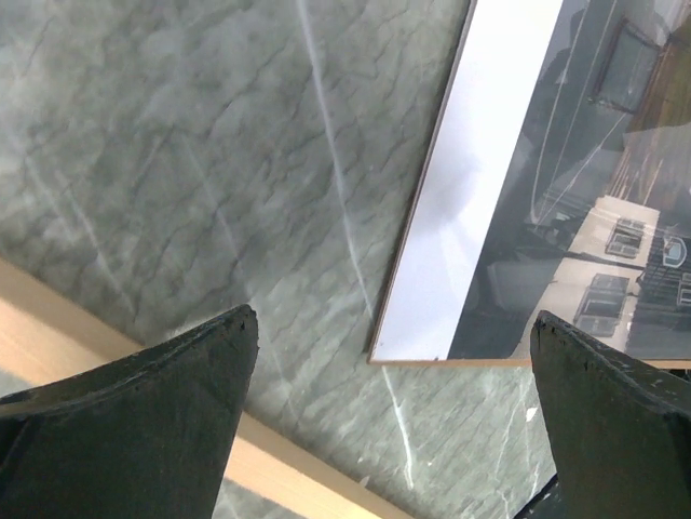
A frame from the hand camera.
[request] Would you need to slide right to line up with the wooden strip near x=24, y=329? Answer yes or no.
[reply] No
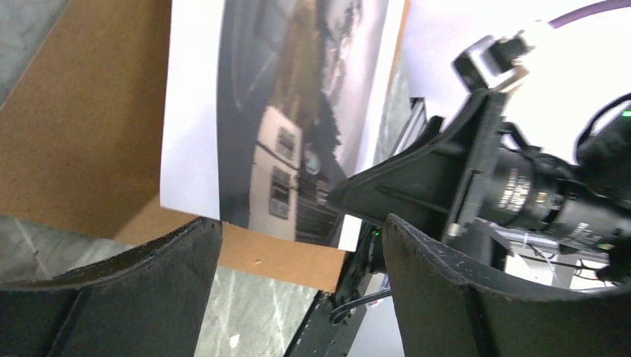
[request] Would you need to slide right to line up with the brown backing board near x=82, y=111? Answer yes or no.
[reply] No
